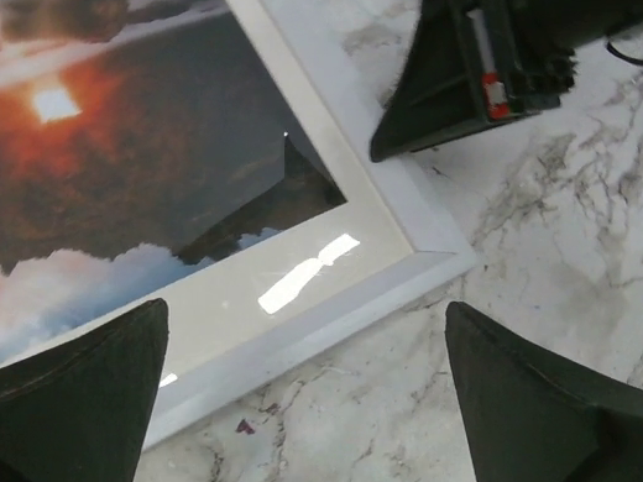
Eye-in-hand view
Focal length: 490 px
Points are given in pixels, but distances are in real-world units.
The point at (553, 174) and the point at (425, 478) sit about 21.3 cm from each other.
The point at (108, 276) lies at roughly 25.5 cm from the camera.
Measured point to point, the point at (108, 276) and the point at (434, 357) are 18.3 cm apart.
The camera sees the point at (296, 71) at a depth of 31.5 cm.
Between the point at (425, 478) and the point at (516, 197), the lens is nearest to the point at (425, 478).
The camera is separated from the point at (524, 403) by 9.0 cm.
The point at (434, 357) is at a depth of 27.2 cm.
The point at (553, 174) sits 32.6 cm from the camera.
